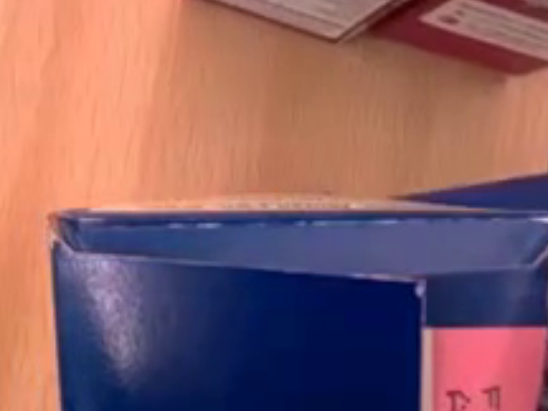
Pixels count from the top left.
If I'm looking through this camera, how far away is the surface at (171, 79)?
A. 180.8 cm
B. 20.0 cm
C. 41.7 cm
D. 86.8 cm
B
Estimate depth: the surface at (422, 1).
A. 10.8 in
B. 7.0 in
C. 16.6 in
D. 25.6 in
B
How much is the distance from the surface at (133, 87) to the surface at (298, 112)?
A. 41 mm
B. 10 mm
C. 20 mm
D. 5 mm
A
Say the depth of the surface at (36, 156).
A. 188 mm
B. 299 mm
A
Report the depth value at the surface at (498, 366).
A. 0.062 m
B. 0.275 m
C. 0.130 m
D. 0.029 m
A
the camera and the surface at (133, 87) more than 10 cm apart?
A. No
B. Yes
B
